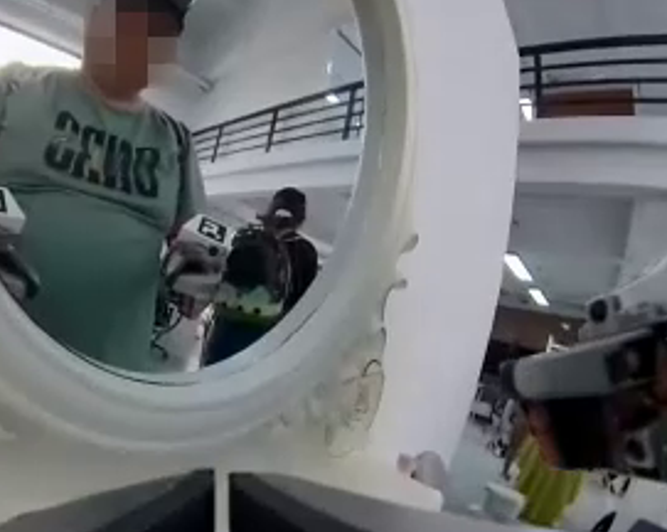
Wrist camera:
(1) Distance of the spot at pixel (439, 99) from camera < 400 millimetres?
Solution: No
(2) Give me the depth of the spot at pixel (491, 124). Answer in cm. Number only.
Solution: 90.1
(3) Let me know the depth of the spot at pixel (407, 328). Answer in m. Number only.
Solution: 0.585
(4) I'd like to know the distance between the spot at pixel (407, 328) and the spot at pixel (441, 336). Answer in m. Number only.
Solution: 0.192
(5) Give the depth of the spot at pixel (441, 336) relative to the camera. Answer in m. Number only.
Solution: 0.745
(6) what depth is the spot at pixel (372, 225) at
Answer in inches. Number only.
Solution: 18.5
